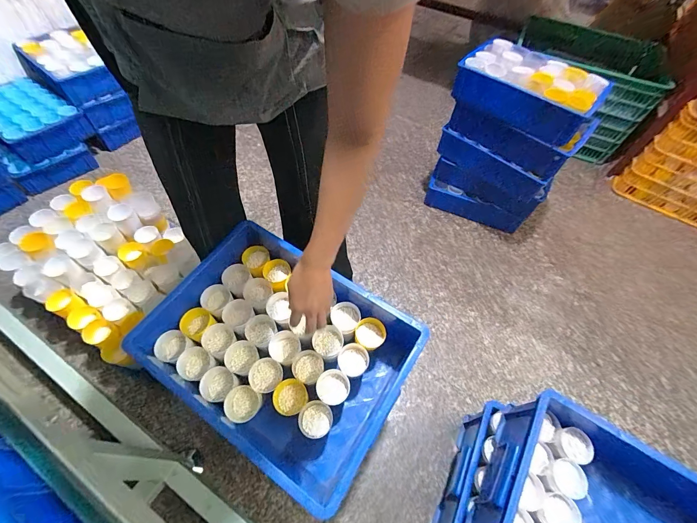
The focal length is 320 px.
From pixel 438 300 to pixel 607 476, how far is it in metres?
0.59

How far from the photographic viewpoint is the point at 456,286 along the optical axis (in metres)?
1.15

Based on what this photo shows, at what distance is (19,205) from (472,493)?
1.77 meters

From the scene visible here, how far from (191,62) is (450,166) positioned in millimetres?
1016

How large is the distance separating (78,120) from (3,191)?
37.1 centimetres

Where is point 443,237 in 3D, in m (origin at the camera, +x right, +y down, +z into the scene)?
(0.380, -0.097, 1.279)

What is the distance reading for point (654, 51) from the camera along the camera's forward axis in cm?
158.1

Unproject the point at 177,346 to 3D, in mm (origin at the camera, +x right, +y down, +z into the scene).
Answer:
(-362, 180, 673)

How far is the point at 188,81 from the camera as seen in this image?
1.344ft

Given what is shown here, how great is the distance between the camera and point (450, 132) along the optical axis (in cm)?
111.1

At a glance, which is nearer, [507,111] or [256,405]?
[256,405]

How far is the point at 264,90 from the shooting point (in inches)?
17.66

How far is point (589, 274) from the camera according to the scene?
1221 millimetres

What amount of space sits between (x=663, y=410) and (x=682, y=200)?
0.91 metres

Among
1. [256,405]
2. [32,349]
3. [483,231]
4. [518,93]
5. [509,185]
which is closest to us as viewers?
[256,405]

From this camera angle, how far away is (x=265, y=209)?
1.30 metres

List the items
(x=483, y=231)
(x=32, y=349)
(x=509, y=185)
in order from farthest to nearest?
(x=483, y=231), (x=509, y=185), (x=32, y=349)

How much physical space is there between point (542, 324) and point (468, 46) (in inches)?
75.08

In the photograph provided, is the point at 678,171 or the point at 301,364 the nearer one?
the point at 301,364

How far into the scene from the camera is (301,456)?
639 mm

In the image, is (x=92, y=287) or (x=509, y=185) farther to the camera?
(x=509, y=185)

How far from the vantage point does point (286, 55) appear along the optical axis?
1.434 feet

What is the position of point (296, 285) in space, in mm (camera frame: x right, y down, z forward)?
(-83, 39, 514)
